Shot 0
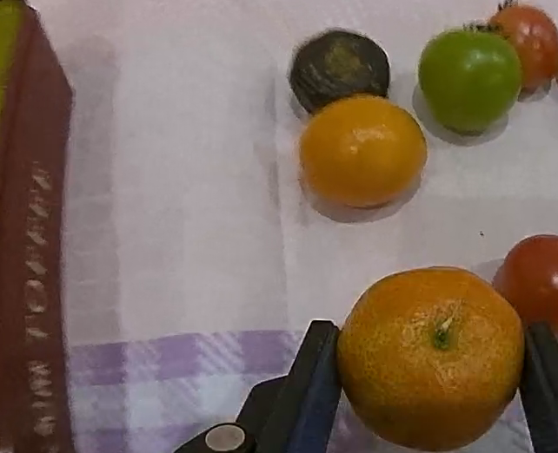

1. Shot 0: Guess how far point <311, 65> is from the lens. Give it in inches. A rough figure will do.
It's roughly 7 inches from the lens.
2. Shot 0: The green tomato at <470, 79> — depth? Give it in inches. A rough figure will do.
Roughly 6 inches.
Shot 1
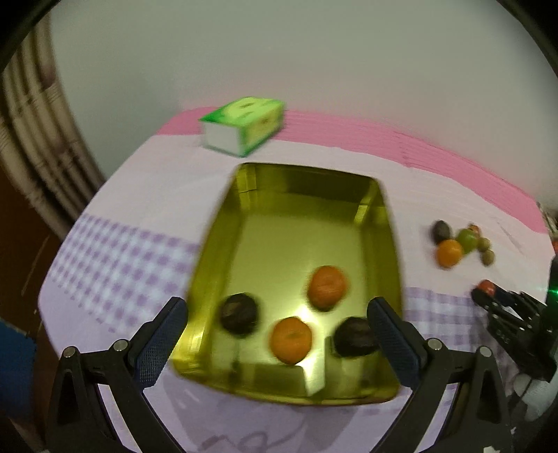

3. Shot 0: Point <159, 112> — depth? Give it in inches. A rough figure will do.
About 8 inches from the camera.
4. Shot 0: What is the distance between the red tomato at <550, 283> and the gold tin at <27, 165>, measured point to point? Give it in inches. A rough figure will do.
6 inches or so.
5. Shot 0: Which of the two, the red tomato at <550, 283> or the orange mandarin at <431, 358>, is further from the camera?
Farther: the red tomato
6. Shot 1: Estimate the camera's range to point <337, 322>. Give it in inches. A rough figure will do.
The camera is 7 inches from point <337, 322>.
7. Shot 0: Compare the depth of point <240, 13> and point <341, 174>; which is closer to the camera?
Point <341, 174> is closer.
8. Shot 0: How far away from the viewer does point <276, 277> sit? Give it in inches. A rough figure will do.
Close to 7 inches.
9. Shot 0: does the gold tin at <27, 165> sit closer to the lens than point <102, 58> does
yes
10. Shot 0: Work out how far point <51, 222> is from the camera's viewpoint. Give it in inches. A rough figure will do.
Roughly 7 inches from the viewpoint.
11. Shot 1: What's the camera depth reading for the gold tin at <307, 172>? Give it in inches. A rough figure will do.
Approximately 10 inches.
